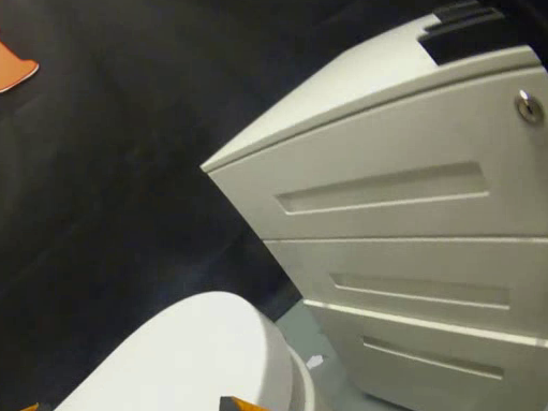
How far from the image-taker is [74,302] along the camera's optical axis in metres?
0.848

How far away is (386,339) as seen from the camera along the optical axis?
0.399 meters

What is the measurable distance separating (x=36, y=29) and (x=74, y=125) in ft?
1.453

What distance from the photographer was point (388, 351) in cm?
40.6

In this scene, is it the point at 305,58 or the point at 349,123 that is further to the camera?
the point at 305,58

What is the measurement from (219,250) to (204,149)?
14.82 inches

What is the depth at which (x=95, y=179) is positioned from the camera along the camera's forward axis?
0.914 meters

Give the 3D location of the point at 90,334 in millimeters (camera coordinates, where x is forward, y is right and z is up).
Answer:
(869, -529, -438)

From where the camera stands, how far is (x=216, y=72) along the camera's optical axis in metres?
1.151

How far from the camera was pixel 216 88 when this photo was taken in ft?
3.785

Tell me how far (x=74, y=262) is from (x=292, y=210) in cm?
77.1

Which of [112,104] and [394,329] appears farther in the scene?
[112,104]

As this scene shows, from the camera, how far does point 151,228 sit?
999mm

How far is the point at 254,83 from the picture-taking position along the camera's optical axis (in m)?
1.188

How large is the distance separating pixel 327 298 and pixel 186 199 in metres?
0.730

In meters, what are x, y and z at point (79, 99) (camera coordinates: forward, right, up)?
(0.900, -0.534, 0.394)

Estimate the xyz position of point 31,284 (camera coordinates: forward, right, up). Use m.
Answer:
(0.776, -0.660, -0.240)

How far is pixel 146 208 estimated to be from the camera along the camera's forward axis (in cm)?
99.3

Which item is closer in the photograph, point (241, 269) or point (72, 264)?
point (72, 264)

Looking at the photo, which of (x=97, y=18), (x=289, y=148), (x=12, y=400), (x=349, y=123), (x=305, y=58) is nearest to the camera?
(x=349, y=123)

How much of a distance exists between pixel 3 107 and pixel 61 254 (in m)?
0.541

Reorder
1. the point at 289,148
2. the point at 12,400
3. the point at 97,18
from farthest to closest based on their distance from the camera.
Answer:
the point at 97,18 → the point at 12,400 → the point at 289,148

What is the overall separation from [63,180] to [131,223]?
247mm
